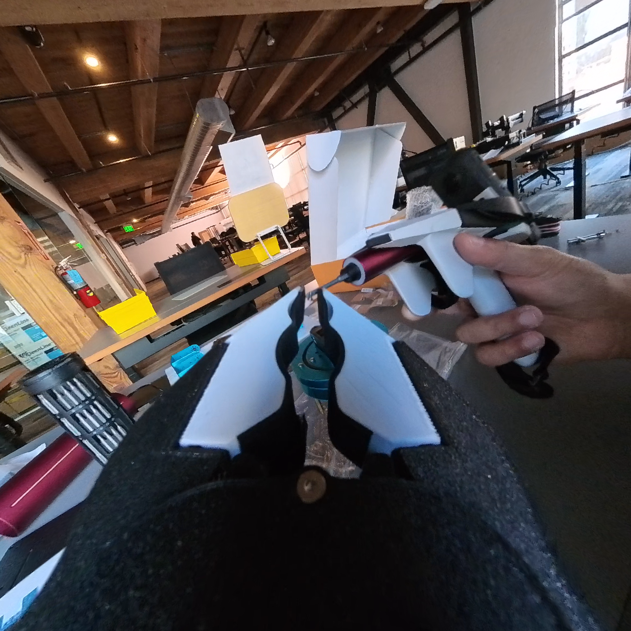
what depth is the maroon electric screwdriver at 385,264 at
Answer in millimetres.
174 millimeters
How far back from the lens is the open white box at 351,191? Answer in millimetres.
746 millimeters
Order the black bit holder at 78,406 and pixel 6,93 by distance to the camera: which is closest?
the black bit holder at 78,406
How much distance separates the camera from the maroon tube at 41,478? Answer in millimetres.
356 millimeters
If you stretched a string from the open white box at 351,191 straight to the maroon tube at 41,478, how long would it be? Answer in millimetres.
835 millimeters
